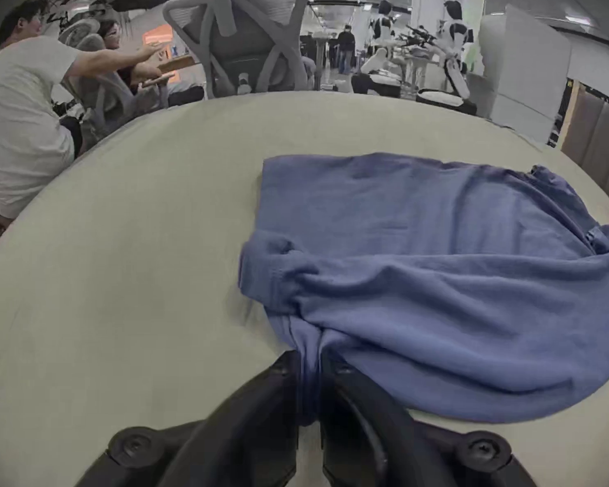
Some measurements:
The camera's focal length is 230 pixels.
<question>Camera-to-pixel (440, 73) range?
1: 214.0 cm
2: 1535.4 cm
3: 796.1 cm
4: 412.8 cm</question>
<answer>1</answer>
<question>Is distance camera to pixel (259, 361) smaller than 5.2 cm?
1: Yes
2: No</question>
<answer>2</answer>
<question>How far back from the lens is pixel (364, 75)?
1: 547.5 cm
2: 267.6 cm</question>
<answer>2</answer>
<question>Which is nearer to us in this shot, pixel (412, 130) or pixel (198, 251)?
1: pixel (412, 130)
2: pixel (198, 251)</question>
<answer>2</answer>
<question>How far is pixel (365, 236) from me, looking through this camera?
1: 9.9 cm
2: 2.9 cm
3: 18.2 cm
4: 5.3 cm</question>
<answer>3</answer>
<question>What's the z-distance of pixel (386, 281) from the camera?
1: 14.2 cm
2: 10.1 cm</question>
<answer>1</answer>
